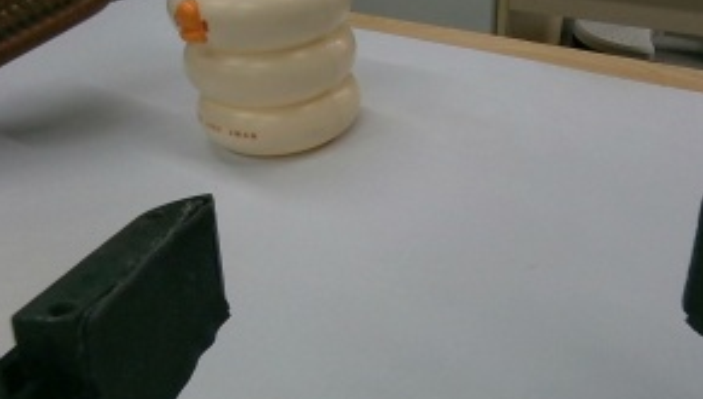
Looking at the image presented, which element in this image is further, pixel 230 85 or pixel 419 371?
pixel 230 85

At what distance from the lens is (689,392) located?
0.17 meters

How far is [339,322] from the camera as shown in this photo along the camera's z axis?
21.4 cm

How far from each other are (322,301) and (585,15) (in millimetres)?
1382

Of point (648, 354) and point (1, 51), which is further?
point (1, 51)

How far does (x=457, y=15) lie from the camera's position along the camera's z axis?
150.2cm

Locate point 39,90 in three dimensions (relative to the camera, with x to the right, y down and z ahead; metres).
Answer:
(-0.246, -0.087, 0.441)

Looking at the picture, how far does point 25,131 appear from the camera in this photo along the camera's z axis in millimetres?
384

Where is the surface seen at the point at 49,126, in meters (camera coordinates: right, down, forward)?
(-0.208, -0.051, 0.385)

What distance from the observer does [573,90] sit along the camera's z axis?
1.182 feet

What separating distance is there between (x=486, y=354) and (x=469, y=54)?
30.0cm

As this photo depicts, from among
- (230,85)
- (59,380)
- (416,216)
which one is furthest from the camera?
(230,85)

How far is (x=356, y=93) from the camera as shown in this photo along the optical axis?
0.33 m

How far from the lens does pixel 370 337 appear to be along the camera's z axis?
0.678 ft

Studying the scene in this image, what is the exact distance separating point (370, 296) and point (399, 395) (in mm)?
49

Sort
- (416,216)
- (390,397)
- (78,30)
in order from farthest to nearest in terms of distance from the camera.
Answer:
(78,30) > (416,216) > (390,397)

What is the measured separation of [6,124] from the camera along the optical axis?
0.40m

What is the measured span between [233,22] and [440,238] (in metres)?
0.15

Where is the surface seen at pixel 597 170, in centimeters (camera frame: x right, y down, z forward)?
(13.8, -1.6, 27.9)

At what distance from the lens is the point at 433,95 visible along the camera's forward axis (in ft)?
1.23

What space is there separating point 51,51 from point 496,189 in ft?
1.48

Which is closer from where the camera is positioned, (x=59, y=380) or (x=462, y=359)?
(x=59, y=380)

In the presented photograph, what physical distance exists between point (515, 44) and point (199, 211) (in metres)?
0.47
